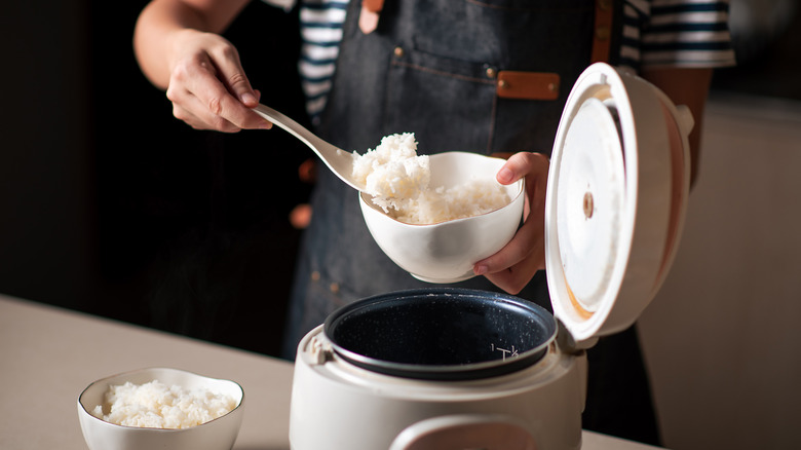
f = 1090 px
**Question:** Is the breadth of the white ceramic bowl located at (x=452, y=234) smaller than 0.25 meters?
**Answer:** Yes.

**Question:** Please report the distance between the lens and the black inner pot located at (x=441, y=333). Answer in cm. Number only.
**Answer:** 92.1

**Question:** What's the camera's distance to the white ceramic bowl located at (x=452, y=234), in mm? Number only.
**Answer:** 913

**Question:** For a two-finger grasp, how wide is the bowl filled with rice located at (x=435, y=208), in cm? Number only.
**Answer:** 11.3

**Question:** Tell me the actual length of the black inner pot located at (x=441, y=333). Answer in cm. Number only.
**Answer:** 19.2

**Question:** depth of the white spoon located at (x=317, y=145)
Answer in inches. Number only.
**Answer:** 39.8

